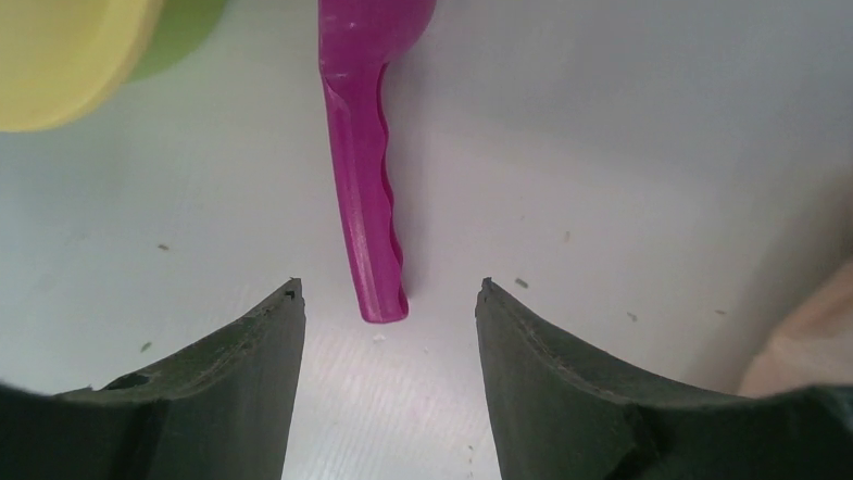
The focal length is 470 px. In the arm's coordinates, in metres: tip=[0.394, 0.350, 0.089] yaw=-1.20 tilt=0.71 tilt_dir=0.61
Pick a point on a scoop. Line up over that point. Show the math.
Scoop: pixel (374, 7)
Spot straight below the gripper: (425, 236)
Offset right in the image ~ -0.014 m
Offset up in the image ~ 0.093 m
Image right, in the arm's axes = (cos(yaw), sin(yaw)) = (cos(-1.20), sin(-1.20)) = (0.362, -0.932)
Image up, in the arm's axes = (-sin(yaw), cos(yaw)) = (0.932, 0.362)
Move = offset right * image right + offset up * image up = -0.014 * (0.362, -0.932) + 0.093 * (0.932, 0.362) = (0.082, 0.047) m
Goal = tip + move = (0.394, 0.350) + (0.082, 0.047) = (0.476, 0.397) m
Distance to move = sqrt(0.082**2 + 0.047**2) = 0.095 m
Lined up to begin with (within 0.02 m)? 0.095 >= 0.02, so no
